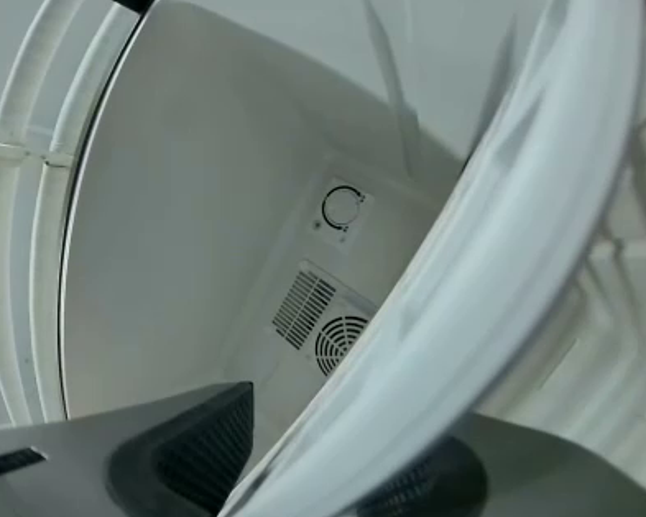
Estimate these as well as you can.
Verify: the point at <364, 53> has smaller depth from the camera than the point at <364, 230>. Yes
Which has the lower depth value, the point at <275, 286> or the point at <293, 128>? Of the point at <275, 286> and the point at <293, 128>, nearest the camera position is the point at <293, 128>.
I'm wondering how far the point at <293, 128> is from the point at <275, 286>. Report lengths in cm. The 3D distance between the point at <275, 286> and the point at <293, 128> comes to 17.2 cm.
